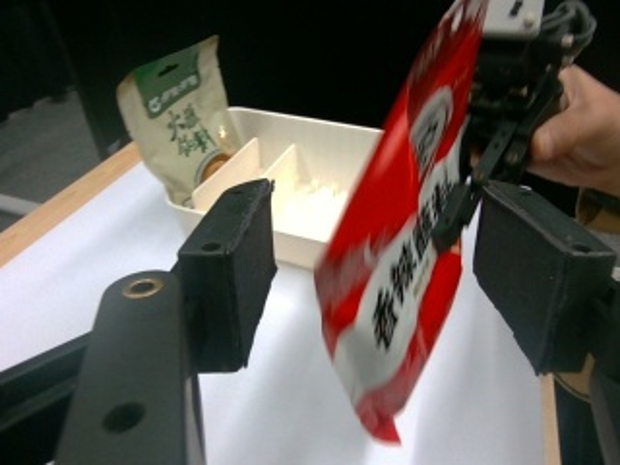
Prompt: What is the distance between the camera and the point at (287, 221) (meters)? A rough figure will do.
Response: 0.47 meters

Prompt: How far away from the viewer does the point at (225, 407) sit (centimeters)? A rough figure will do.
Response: 31 centimeters

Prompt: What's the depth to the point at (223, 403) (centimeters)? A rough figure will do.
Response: 32 centimeters

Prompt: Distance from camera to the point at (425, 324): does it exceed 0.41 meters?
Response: no

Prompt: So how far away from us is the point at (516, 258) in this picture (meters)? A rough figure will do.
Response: 0.09 meters

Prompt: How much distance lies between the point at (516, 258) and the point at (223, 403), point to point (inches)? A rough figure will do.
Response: 11 inches

